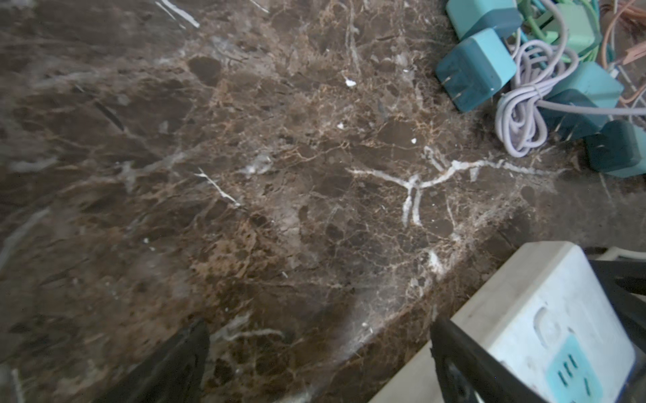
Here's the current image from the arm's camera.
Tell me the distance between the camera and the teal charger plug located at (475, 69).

16 cm

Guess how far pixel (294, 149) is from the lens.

13 cm

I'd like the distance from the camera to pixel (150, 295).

10 cm

